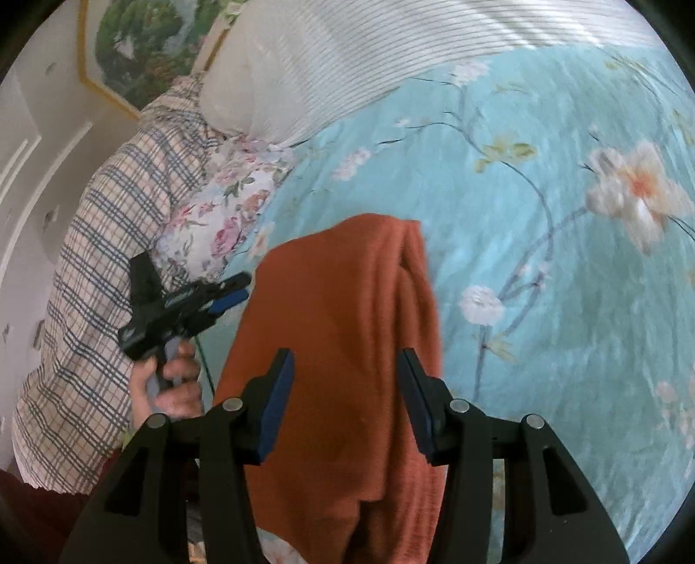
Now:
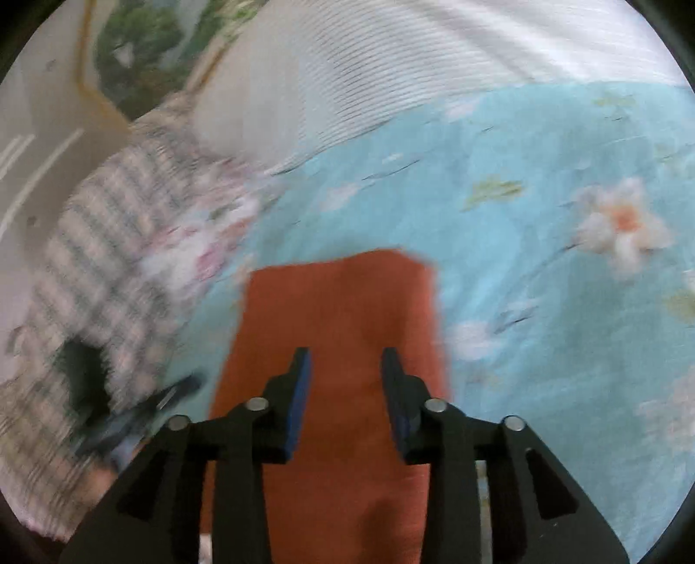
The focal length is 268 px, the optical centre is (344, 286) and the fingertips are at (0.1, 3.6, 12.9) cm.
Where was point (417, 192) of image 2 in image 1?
[427, 155]
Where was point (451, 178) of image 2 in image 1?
[461, 140]
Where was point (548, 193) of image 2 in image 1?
[560, 155]
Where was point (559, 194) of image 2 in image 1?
[572, 156]
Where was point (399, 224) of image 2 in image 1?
[410, 187]
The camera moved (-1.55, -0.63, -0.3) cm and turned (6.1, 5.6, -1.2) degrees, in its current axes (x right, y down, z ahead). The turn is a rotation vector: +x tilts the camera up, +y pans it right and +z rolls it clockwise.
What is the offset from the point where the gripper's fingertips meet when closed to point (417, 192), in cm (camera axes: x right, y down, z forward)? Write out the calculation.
Match in image 1: (427, 155)
Lens distortion: too large to triangulate
Depth by eye ≈ 29.6 cm
Right of the camera ≈ 8.6 cm
Down from the camera ≈ -11.2 cm
From the fingertips = (right, down, depth) - fingertips = (8.6, -11.2, 29.6) - (0.1, 3.6, 12.9) = (8.5, -14.8, 16.7) cm
Between the fingers? no
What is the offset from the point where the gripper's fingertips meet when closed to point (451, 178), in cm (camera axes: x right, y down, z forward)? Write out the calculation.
Match in image 1: (461, 140)
Lens distortion: too large to triangulate
Depth by eye ≈ 27.3 cm
Right of the camera ≈ 12.3 cm
Down from the camera ≈ -12.5 cm
From the fingertips = (right, down, depth) - fingertips = (12.3, -12.5, 27.3) - (0.1, 3.6, 12.9) = (12.2, -16.1, 14.4) cm
Between the fingers? no
